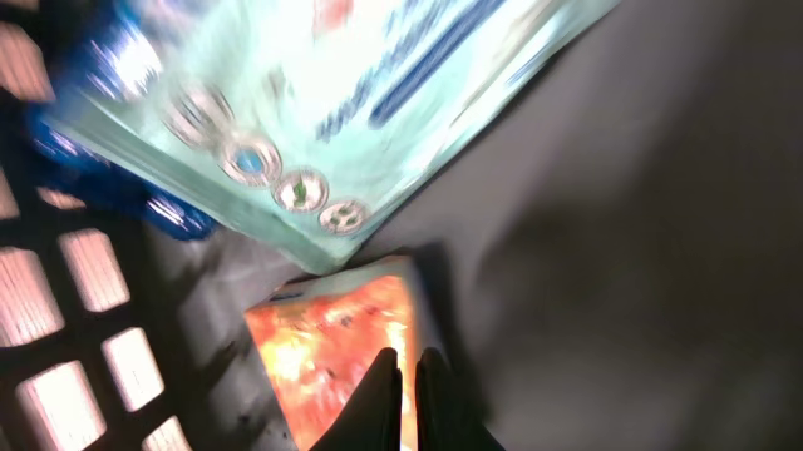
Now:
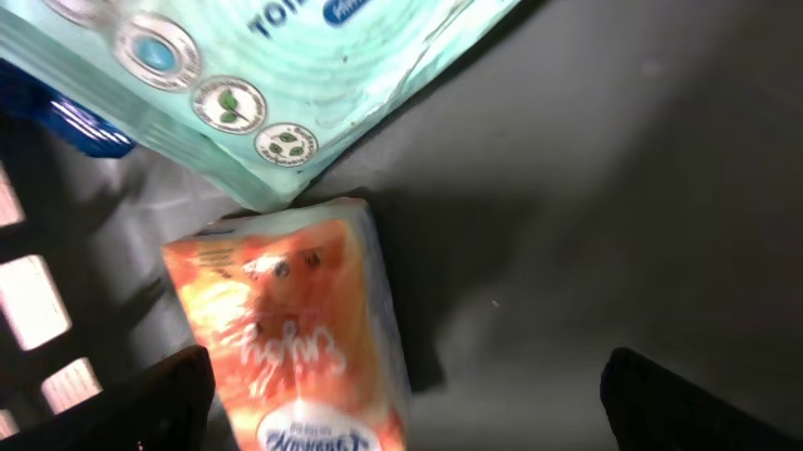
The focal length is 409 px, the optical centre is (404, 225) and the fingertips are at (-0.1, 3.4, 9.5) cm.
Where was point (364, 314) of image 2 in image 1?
[418, 353]
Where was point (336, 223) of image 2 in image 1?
[391, 278]
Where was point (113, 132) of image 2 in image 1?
[197, 219]
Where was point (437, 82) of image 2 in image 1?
[460, 154]
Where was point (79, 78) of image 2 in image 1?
[191, 185]
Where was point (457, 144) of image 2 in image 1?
[482, 202]
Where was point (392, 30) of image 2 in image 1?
[422, 122]
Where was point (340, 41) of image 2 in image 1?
[383, 135]
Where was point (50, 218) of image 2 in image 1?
[147, 295]
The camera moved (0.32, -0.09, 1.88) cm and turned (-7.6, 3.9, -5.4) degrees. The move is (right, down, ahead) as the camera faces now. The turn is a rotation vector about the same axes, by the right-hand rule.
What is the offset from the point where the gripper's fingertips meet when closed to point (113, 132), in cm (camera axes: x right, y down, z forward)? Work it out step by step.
Match in image 1: (197, 219)
Lens distortion: small
Without the rotation = (197, 219) rotated by (7.6, -3.9, 5.4) degrees = (162, 141)
Disparity in x = 162 - 113 = 49 px
Pixels from centre = 162 - 404 = -242 px
Depth = (focal length · move right - pixels from centre · move ahead) / disparity = (409 · 0.32 - (-242) · 1.88) / 49 = (130.88 - (-454.96)) / 49 = 585.84 / 49 = 12.0 cm
Right of the camera ≈ -8.7 cm
Down from the camera ≈ -2.8 cm
From the fingertips = (right, down, depth) - fingertips = (-8.7, -2.8, 12.0) - (-0.1, 3.4, 9.5) = (-8.6, -6.2, 2.5) cm
Between the fingers? no
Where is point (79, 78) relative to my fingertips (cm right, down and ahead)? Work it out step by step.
Match in image 1: (191, 185)
Lens distortion: small
Without the rotation = (191, 185) rotated by (7.6, -3.9, 5.4) degrees = (156, 104)
Disparity in x = 156 - 79 = 77 px
Pixels from centre = 156 - 404 = -248 px
Depth = (focal length · move right - pixels from centre · move ahead) / disparity = (409 · 0.32 - (-248) · 1.88) / 77 = (130.88 - (-466.24)) / 77 = 597.12 / 77 = 7.8 cm
Right of the camera = (x - centre x) · depth / focal length = (79 - 404) · 7.8 / 409 = -6.2 cm
Down from the camera = (y - centre y) · depth / focal length = (78 - 225) · 7.8 / 409 = -2.8 cm
From the fingertips = (right, down, depth) - fingertips = (-6.2, -2.8, 7.8) - (-0.1, 3.4, 9.5) = (-6.1, -6.2, -1.7) cm
Between the fingers? no
